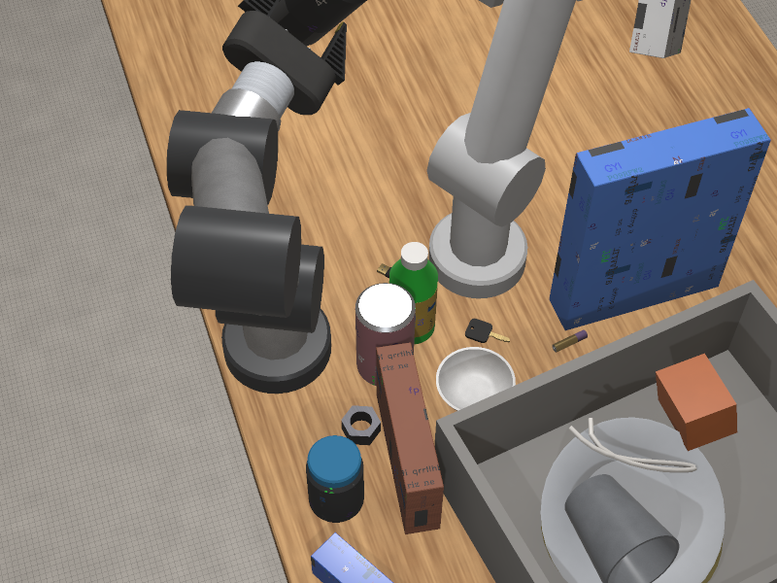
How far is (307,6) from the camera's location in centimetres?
154.4

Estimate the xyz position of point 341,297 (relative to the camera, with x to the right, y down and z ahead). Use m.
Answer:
(-0.057, 0.008, 1.606)

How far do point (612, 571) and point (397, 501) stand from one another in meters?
0.252

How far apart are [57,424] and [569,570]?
3.943ft

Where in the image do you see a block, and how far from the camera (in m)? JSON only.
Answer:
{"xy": [696, 401], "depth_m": 1.364}

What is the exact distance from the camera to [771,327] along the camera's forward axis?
1.455 metres

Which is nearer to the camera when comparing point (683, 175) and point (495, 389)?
point (683, 175)

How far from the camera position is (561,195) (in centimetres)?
170.1

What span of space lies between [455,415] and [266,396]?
25.8cm

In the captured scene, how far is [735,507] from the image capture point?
1.444 metres

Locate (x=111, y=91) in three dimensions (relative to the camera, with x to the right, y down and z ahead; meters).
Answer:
(-0.572, -0.412, 2.740)

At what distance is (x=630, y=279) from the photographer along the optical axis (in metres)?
1.534

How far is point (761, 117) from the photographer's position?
1.783 meters

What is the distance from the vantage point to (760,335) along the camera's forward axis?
148.4cm

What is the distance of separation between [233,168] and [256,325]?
189 millimetres

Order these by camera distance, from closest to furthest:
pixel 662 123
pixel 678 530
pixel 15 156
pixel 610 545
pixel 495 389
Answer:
pixel 610 545 → pixel 678 530 → pixel 495 389 → pixel 662 123 → pixel 15 156

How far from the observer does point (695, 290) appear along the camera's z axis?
1606 millimetres

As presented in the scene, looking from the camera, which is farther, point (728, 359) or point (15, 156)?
point (15, 156)
